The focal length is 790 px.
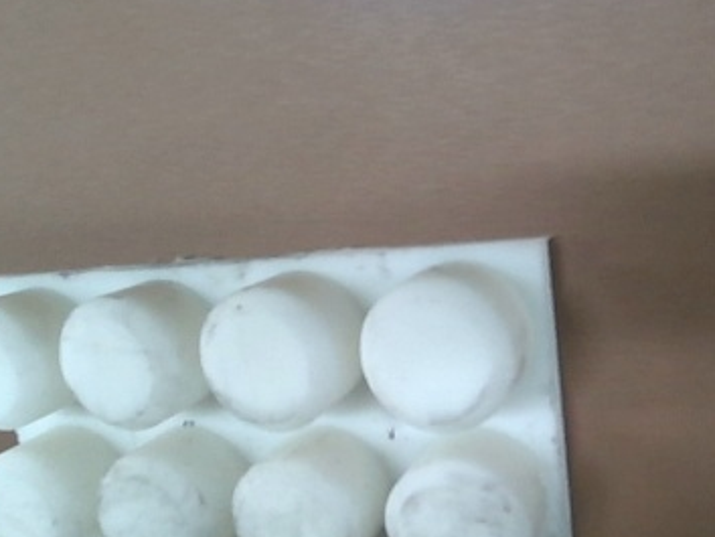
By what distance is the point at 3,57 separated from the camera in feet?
0.59

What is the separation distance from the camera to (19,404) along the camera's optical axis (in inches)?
6.49

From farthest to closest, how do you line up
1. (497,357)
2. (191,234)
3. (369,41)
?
(191,234) > (369,41) > (497,357)

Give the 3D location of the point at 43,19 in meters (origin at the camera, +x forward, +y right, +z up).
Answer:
(0.174, -0.063, 0.050)

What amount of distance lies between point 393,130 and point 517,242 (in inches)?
1.23

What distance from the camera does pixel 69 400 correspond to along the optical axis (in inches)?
6.78

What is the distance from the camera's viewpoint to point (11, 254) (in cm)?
18.9

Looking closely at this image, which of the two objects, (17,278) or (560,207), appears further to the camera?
(17,278)

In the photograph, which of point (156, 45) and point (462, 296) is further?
point (156, 45)

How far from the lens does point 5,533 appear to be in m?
0.17

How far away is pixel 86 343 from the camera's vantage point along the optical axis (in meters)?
0.15

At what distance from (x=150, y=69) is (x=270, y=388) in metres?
0.07

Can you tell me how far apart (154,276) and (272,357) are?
0.135 feet

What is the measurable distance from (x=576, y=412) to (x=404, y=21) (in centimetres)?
7.8

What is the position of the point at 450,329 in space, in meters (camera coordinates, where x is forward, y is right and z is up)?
(0.126, 0.015, -0.010)

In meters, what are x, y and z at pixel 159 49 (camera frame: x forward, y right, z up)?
(0.164, -0.038, 0.043)

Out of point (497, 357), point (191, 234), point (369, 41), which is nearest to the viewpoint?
point (497, 357)

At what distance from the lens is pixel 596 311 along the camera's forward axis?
138 mm

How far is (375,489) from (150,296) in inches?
2.23

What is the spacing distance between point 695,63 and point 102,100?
11.7cm

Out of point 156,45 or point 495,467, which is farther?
point 156,45

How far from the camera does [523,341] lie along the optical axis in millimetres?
132

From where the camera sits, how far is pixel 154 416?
155mm
